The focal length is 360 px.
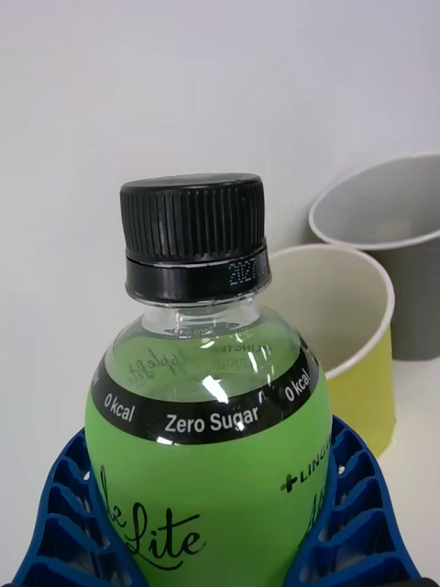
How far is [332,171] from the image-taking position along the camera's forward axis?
51.0 cm

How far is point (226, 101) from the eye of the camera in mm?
390

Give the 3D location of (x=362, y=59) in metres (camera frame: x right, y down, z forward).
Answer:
(0.192, -0.315, 0.475)

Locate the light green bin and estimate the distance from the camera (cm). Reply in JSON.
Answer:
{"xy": [353, 339], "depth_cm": 45.3}

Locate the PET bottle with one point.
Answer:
[205,431]

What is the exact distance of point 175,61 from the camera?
34.8cm

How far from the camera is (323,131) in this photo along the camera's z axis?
1.571ft

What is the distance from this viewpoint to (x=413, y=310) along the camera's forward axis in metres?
0.451

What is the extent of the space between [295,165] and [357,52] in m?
0.170

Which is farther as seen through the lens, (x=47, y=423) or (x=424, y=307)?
(x=424, y=307)

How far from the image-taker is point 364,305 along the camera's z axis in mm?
410

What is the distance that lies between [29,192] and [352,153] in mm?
432

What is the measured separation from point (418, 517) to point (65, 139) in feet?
1.719

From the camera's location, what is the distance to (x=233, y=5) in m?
0.368

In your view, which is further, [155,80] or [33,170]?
[155,80]

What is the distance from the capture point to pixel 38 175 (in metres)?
0.302

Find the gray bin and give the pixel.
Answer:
[385,239]

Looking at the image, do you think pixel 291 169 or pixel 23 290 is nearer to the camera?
pixel 23 290

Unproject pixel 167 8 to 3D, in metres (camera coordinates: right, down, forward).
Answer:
(-0.048, -0.269, 0.334)

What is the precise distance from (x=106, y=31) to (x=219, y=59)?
119 mm
